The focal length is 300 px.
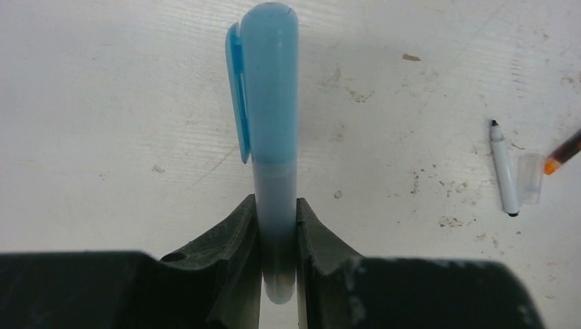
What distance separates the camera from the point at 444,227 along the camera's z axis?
0.249 meters

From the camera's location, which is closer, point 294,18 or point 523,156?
point 294,18

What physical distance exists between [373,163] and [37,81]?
23.8 centimetres

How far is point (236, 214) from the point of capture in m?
0.109

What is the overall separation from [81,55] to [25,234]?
6.08 inches

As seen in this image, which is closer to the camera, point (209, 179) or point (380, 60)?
point (380, 60)

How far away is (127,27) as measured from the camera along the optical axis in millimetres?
183

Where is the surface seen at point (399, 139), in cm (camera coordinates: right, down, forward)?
(8.2, -2.1, 21.8)

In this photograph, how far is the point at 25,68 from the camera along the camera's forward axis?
18.9 centimetres

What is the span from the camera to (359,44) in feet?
0.632

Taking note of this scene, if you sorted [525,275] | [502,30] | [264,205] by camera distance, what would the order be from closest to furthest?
[264,205] → [502,30] → [525,275]

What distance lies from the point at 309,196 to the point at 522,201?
17.6 centimetres

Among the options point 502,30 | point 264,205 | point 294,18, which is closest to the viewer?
point 294,18

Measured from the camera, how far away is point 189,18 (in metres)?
0.182

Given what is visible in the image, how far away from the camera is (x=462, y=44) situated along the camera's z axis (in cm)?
19.5

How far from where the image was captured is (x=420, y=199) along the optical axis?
23.8 cm

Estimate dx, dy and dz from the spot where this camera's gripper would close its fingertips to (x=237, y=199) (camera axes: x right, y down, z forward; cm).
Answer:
(-3.5, 0.7, 8.1)

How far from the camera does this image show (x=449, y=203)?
241 millimetres

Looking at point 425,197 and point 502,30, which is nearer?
point 502,30

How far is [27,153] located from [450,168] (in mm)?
314

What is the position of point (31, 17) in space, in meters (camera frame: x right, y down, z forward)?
(-0.156, -0.092, 0.178)

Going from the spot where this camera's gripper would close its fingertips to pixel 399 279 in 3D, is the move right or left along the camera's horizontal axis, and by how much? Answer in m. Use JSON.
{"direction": "right", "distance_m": 0.017}

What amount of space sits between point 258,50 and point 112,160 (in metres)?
0.190

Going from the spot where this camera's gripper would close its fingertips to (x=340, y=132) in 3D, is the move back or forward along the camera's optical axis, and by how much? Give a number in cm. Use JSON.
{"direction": "forward", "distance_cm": 6.5}

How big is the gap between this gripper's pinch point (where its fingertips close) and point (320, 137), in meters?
0.081

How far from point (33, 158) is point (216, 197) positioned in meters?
0.133

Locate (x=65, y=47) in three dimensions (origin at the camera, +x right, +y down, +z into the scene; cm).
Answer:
(-14.1, -7.6, 18.5)
